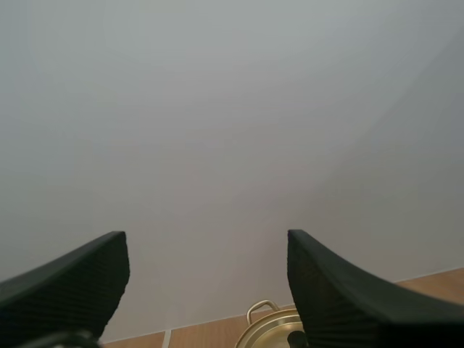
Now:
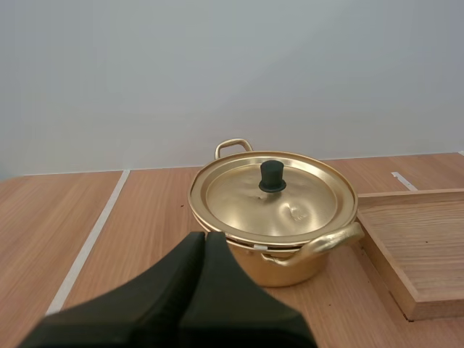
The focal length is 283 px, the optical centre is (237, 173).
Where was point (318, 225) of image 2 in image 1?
out of view
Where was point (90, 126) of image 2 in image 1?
[136, 296]
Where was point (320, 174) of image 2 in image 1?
hidden
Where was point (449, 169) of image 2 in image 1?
out of view
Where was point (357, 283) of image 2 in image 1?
out of view
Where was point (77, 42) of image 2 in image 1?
[127, 234]
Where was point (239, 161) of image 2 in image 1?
[269, 324]
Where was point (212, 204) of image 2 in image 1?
out of view
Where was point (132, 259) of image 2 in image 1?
out of view
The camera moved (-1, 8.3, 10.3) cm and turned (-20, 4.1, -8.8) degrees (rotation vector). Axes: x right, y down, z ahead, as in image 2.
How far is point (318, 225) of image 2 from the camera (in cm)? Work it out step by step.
Match in image 1: out of view, so can't triangulate
Estimated depth ≈ 24.5 cm
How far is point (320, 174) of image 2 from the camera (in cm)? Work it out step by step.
Match in image 1: hidden, so can't triangulate
Estimated depth ≈ 32.6 cm
